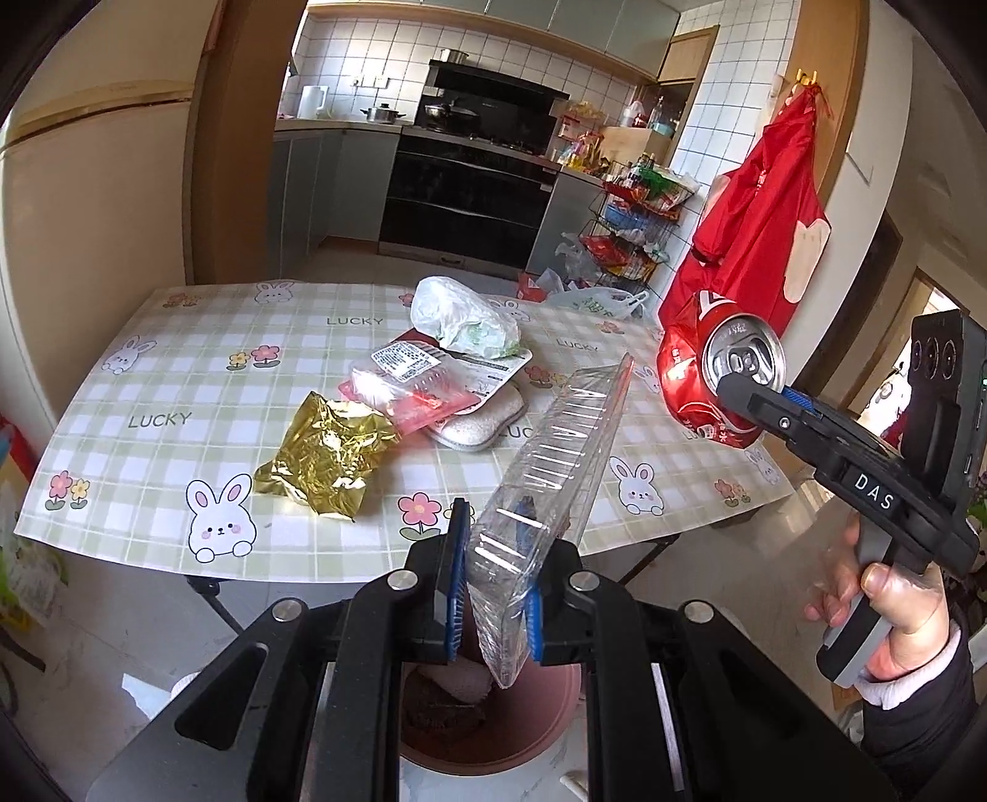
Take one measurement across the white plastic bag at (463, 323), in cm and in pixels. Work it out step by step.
Real span ~ 15.3 cm
Opposite edges: (415, 292), (512, 354)
Span in pixels = sqrt((512 - 415)**2 + (354 - 292)**2) = 115 px
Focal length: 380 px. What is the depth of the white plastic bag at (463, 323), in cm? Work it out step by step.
Distance = focal length * real span / span in pixels = 380 * 15.3 / 115 = 50.6 cm
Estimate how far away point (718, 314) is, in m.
0.170
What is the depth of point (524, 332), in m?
0.689
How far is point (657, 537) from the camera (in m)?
0.402
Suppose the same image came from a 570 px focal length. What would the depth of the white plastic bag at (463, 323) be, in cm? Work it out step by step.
Distance = focal length * real span / span in pixels = 570 * 15.3 / 115 = 75.8 cm
